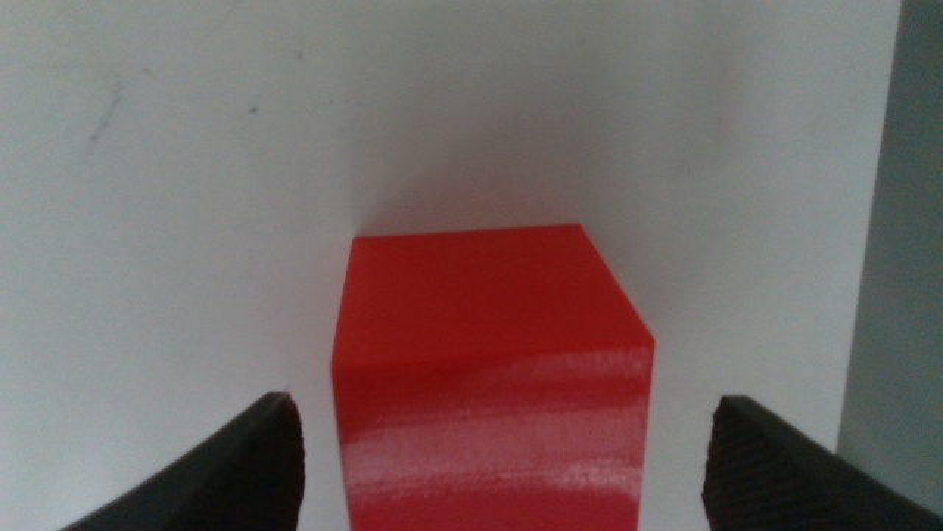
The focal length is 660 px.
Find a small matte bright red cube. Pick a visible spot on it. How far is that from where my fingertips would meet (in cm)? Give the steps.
Where the fingertips would meet: at (503, 448), depth ≈ 11.9 cm
Small matte bright red cube: at (489, 376), depth ≈ 9.8 cm
Ahead = object depth − fingertip depth = 9.8 − 11.9 = -2.1 cm
Right of the fingertips ≈ -0.3 cm
Down from the fingertips ≈ -1.6 cm
Straight-line distance = √(ahead² + right² + down²) = √((-2.1)² + (-0.3)² + (-1.6)²) = 2.7 cm
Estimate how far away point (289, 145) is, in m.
0.13
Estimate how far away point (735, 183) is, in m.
0.14
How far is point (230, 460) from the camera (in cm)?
9.0
